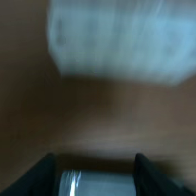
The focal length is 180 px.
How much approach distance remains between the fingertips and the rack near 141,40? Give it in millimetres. ~156 mm
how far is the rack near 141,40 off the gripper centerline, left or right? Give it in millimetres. 54 mm right
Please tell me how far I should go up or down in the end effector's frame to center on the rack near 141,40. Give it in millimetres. 43 mm up
